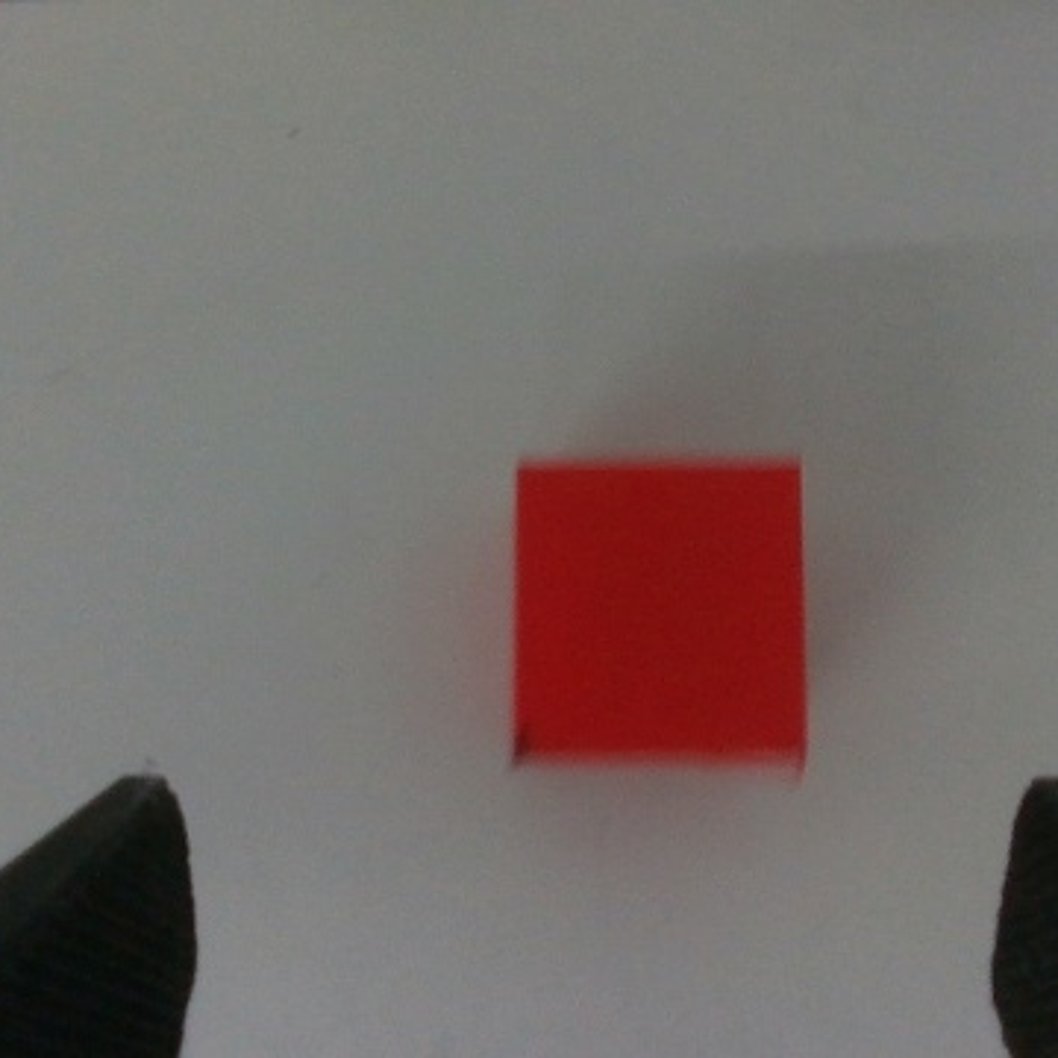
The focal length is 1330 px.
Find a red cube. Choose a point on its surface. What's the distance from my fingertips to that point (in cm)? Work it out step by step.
Where the fingertips would meet: pixel (598, 880), depth ≈ 11.9 cm
Red cube: pixel (662, 615), depth ≈ 22.8 cm
Forward = object depth - fingertip depth = 22.8 - 11.9 = 10.9 cm
Right of the fingertips ≈ 1.7 cm
Down from the fingertips ≈ -1.6 cm
Total distance = sqrt(forward^2 + right^2 + down^2) = sqrt(10.9^2 + 1.7^2 + (-1.6)^2) = 11.1 cm
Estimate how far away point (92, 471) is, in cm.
27.9
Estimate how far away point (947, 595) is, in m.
0.278
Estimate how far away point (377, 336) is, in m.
0.284
